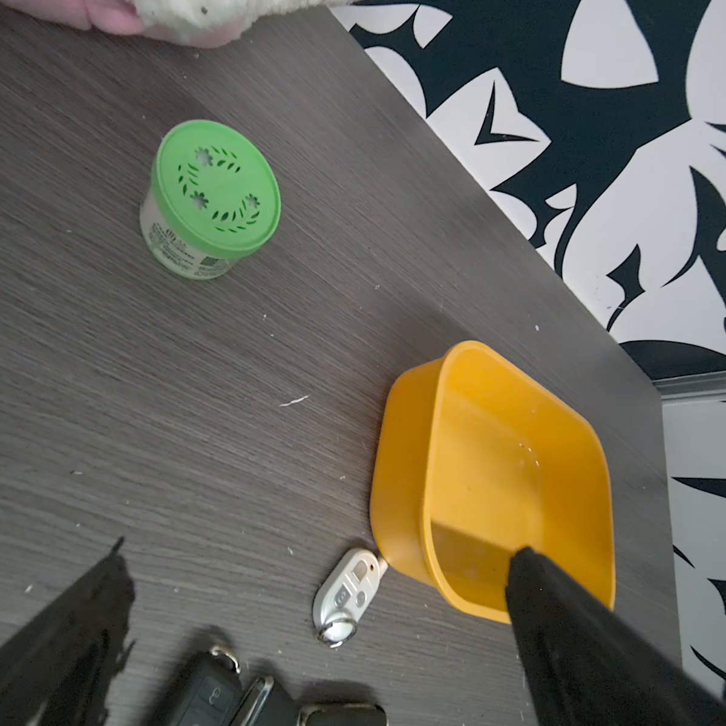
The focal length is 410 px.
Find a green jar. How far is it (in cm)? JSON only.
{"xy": [210, 210], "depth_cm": 20.9}
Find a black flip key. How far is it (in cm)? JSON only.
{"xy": [202, 699], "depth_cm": 19.1}
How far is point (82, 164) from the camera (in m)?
0.225
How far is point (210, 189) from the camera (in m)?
0.211
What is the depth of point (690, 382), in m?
0.691
